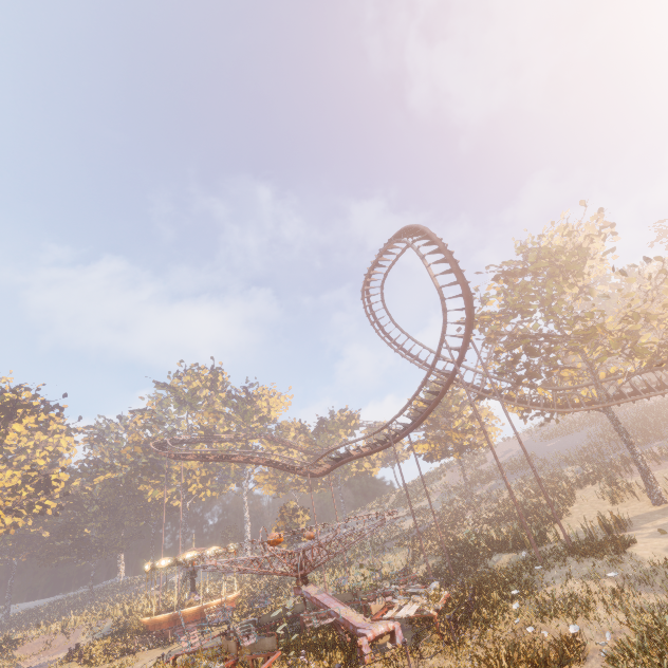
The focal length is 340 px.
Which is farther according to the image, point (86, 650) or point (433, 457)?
point (433, 457)

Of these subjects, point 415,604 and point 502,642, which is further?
point 415,604

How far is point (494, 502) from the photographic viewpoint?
128 feet

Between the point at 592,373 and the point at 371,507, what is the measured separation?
56.1 m

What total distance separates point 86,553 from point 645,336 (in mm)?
78011

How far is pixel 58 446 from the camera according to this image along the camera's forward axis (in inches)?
2678

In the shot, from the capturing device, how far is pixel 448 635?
11278 mm

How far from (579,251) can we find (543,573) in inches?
891

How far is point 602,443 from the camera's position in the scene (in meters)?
42.0

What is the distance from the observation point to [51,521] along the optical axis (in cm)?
6700

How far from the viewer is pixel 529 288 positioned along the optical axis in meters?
25.0

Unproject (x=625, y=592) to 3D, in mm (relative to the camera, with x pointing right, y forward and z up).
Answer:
(9368, 10875, -8323)

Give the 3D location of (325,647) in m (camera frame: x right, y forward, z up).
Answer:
(-0.34, 12.87, -11.91)

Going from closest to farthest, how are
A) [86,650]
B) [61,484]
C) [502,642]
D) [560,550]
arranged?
[502,642], [560,550], [86,650], [61,484]

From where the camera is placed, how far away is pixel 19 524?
4227cm

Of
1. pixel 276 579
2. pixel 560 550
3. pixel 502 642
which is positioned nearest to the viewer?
pixel 502 642

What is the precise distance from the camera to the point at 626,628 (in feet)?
26.9

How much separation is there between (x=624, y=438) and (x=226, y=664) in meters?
26.8

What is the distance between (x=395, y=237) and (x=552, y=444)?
49.3 meters

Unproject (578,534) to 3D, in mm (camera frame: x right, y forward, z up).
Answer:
(15313, 21156, -12554)

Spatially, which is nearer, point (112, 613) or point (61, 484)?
point (112, 613)

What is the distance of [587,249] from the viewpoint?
25.9 m

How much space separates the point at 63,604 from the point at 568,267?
9191 cm
